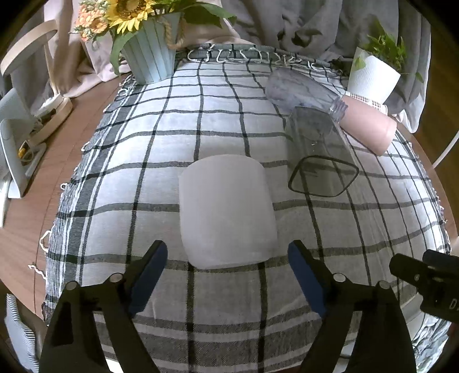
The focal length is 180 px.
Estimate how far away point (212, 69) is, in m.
0.349
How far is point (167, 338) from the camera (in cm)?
10.2
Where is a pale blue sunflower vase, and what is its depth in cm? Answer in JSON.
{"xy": [149, 57], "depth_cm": 25.2}
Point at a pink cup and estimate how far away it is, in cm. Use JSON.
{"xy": [370, 129], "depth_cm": 19.5}
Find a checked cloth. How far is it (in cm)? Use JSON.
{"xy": [217, 120], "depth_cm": 23.2}
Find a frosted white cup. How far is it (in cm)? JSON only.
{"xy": [226, 209], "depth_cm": 9.8}
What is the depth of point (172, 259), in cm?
13.9
